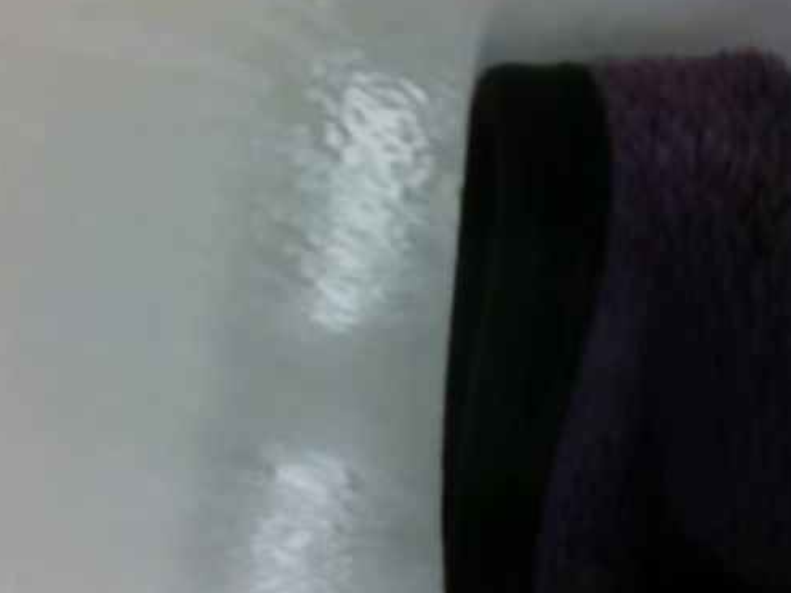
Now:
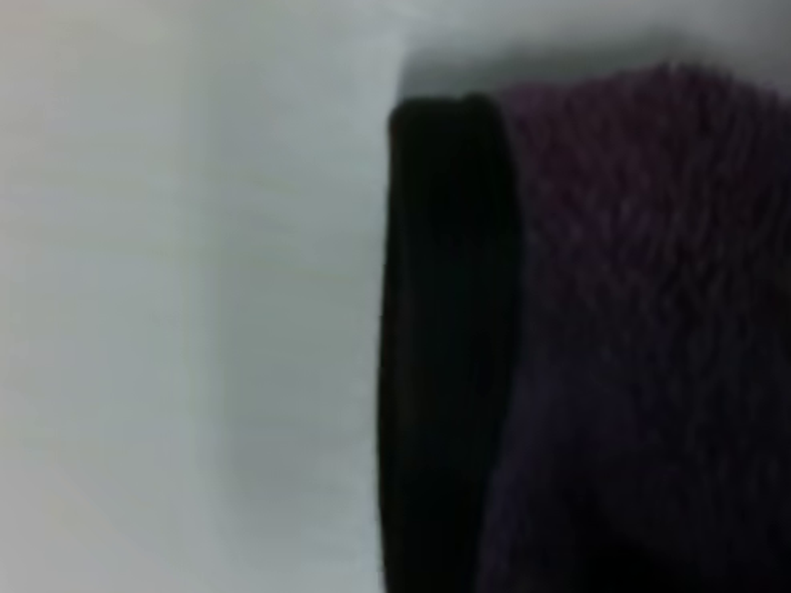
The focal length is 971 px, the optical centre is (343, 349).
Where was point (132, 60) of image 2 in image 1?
out of view
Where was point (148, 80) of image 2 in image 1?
out of view
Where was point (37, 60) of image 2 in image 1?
out of view
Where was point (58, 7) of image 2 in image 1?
out of view
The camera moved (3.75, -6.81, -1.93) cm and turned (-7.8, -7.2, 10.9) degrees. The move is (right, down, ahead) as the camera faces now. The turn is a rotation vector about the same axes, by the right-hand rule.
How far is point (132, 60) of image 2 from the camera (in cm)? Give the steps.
Match in image 1: out of view, so can't triangulate
Depth by eye ≈ 11.7 cm
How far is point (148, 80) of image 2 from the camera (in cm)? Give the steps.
Match in image 1: out of view, so can't triangulate
Depth by eye ≈ 11.8 cm
